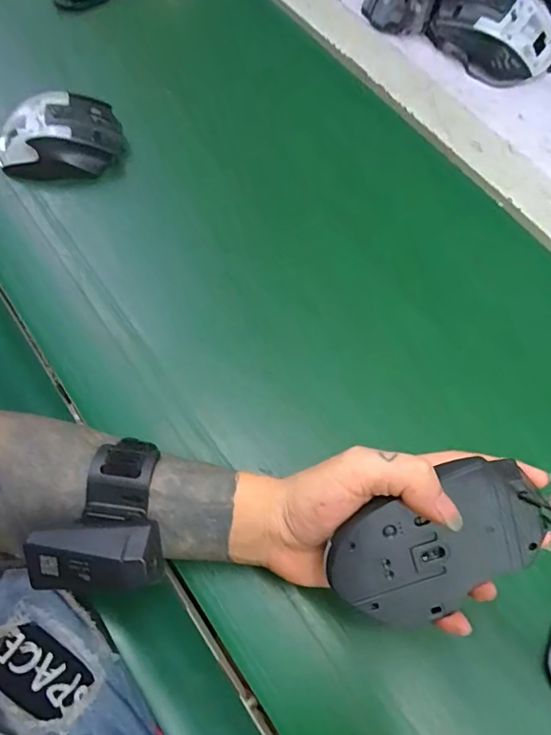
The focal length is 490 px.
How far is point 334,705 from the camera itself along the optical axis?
290 mm

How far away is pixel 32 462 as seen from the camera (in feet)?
0.879

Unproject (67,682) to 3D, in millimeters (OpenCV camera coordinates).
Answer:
(-180, 273, 382)

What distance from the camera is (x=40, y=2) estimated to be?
1.928 feet

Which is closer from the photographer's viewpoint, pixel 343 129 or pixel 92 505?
pixel 92 505

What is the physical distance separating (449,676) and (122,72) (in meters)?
0.774

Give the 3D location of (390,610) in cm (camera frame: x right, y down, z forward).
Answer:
(6.1, 13.1, 25.5)

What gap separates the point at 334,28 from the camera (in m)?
0.591

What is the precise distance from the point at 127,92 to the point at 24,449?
63.2cm

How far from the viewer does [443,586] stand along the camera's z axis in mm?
256

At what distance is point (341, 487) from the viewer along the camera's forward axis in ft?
0.800

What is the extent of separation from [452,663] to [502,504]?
0.130 meters

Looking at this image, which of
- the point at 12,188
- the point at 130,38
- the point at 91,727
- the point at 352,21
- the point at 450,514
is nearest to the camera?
the point at 450,514

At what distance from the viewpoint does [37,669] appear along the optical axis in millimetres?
376

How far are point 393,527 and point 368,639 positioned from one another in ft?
0.379

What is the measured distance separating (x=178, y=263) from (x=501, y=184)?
1.376ft

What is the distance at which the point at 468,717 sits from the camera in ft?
0.950

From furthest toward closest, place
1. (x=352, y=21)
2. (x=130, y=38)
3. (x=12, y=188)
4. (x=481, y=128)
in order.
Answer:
1. (x=130, y=38)
2. (x=352, y=21)
3. (x=481, y=128)
4. (x=12, y=188)

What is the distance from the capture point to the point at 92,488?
0.267m

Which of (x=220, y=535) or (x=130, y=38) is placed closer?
(x=220, y=535)

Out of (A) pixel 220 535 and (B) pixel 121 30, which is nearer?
(A) pixel 220 535

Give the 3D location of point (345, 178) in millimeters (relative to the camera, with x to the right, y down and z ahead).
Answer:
(86, -234, 677)

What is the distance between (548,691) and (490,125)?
48.7 cm
